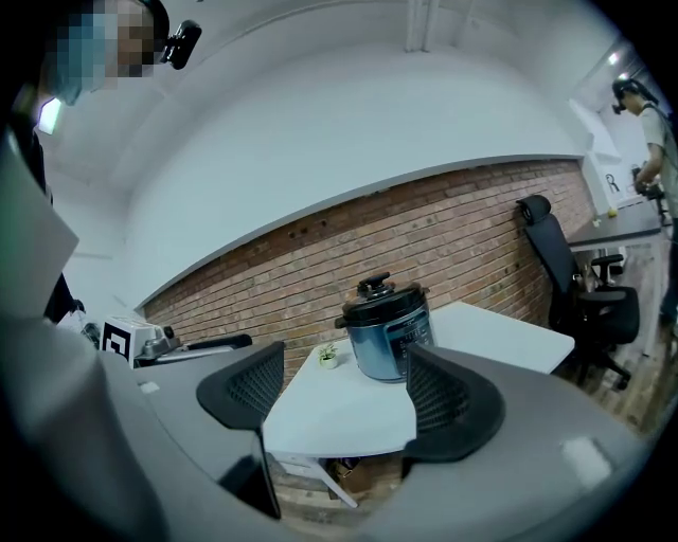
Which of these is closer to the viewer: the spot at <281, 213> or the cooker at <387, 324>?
The cooker at <387, 324>.
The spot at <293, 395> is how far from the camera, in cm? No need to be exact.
44 centimeters.
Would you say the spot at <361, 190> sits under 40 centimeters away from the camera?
No.
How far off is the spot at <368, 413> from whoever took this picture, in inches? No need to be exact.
11 inches.
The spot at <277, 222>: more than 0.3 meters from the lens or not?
Yes.
